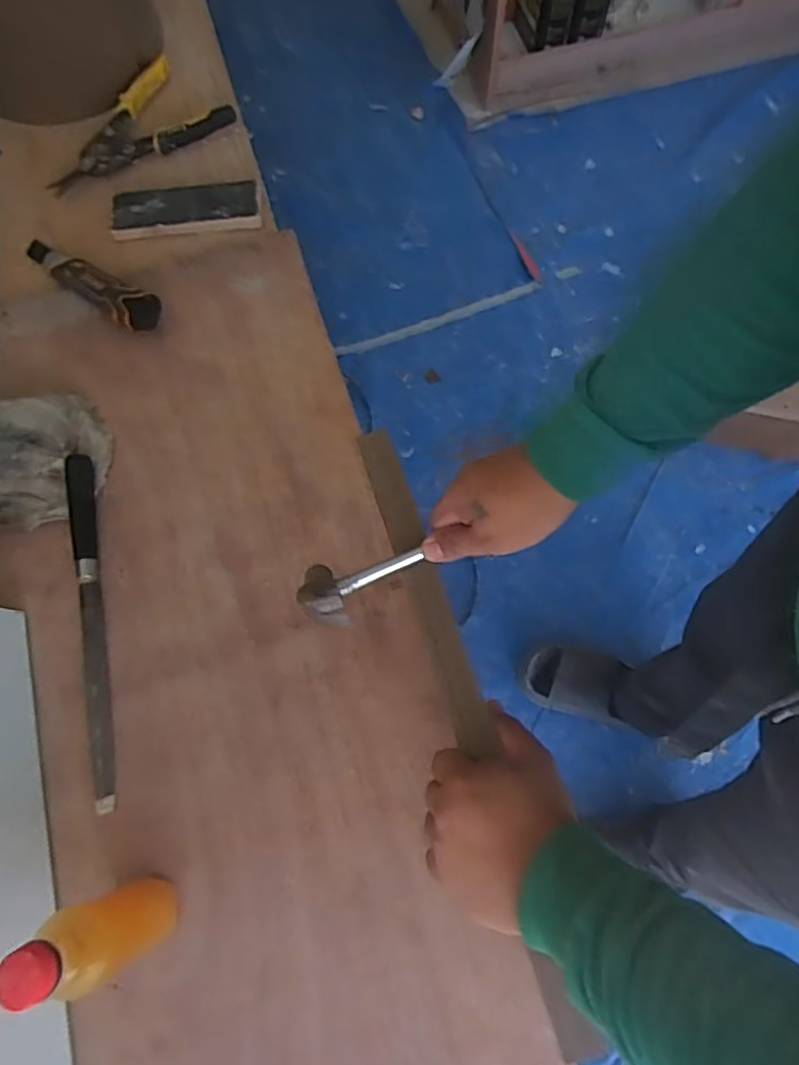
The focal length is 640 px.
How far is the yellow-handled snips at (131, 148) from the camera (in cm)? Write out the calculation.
Edges: (167, 59), (54, 192)
True size ~ 21.7 cm
Apparent size = sqrt((167 - 54)**2 + (192 - 59)**2) = 175 px
Depth = focal length * true size / apparent size = 640 * 21.7 / 175 = 79.4 cm
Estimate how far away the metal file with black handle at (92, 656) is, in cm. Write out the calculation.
Edges: (78, 453), (105, 814)
True size ~ 33.2 cm
Apparent size = sqrt((105 - 78)**2 + (814 - 453)**2) = 362 px
Depth = focal length * true size / apparent size = 640 * 33.2 / 362 = 58.7 cm
